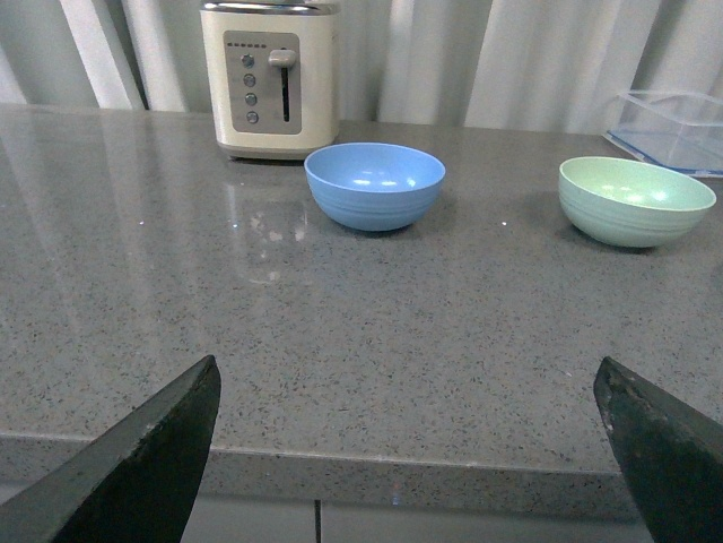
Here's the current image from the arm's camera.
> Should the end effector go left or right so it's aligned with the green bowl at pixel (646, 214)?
right
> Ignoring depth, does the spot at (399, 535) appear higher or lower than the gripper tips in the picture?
lower
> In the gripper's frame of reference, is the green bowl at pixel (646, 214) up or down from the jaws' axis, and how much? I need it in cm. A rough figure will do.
down 7
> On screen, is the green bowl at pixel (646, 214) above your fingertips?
yes
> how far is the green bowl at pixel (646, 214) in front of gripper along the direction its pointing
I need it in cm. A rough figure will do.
27
